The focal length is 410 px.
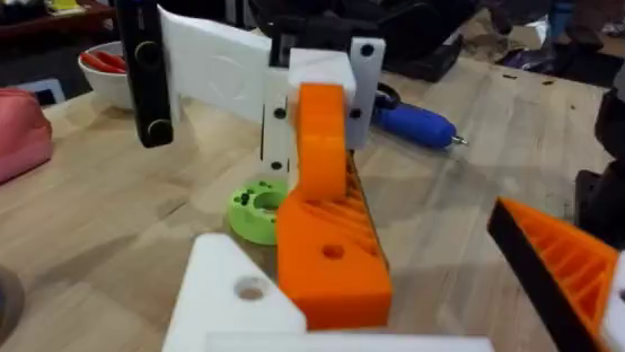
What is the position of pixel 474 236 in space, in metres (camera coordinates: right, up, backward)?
(0.170, -0.064, -0.435)

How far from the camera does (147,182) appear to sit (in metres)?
0.471

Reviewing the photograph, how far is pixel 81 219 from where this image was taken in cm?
41.1

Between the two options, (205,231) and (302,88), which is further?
(205,231)

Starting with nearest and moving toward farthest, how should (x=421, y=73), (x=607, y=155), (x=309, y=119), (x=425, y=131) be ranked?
(x=309, y=119)
(x=425, y=131)
(x=607, y=155)
(x=421, y=73)

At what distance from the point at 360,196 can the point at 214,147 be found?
15.82 inches

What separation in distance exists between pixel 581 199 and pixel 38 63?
3.438m

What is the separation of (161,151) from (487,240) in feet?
1.314

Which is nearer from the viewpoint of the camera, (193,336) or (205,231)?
(193,336)

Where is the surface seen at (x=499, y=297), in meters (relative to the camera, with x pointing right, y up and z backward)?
(0.167, -0.109, -0.369)

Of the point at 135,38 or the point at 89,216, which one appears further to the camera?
the point at 89,216

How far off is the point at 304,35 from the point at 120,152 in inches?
14.62

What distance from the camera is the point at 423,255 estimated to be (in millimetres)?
405

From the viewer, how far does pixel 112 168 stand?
1.598ft

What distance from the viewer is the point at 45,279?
0.347 metres

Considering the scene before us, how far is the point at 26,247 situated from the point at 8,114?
0.565 feet

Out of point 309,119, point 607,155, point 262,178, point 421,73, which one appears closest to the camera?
point 309,119

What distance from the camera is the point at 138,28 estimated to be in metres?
0.288

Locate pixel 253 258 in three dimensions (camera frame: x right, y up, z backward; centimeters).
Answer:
(-5.6, -7.8, -38.2)

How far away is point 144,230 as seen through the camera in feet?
1.330

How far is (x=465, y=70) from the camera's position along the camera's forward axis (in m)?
0.860

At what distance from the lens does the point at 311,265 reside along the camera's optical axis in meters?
0.143

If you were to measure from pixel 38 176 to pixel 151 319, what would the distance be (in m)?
0.260
